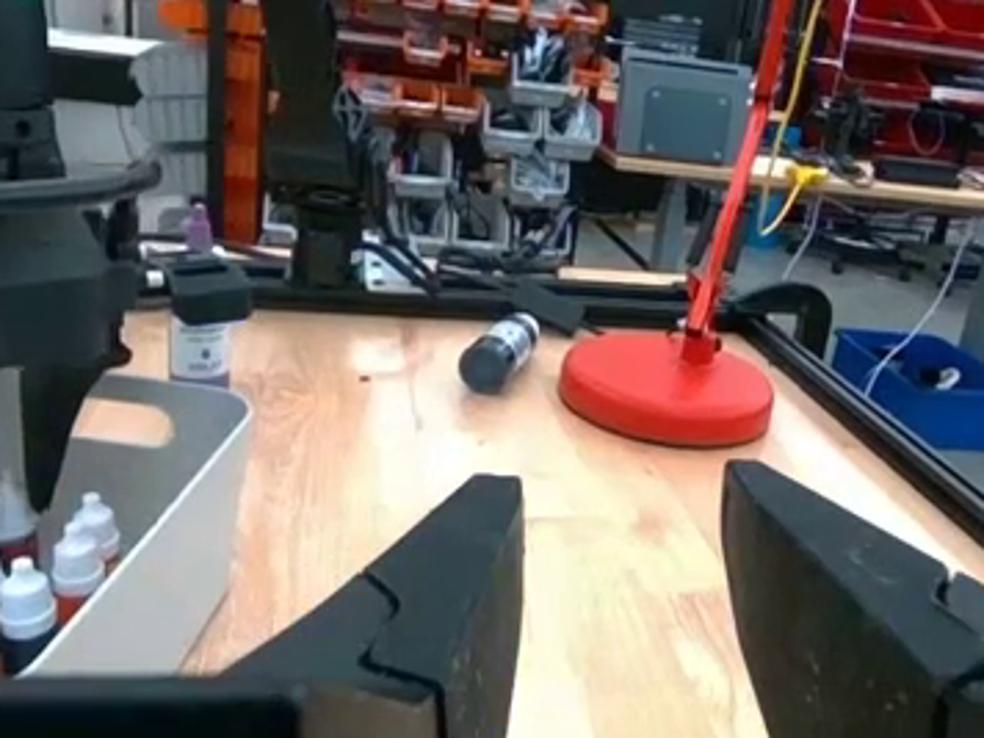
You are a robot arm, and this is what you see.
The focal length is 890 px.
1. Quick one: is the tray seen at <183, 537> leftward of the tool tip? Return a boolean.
True
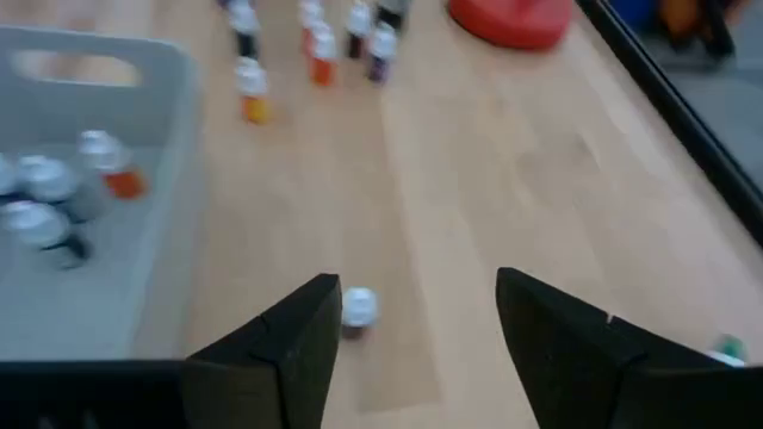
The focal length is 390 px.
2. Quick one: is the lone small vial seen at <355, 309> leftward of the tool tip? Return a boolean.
True
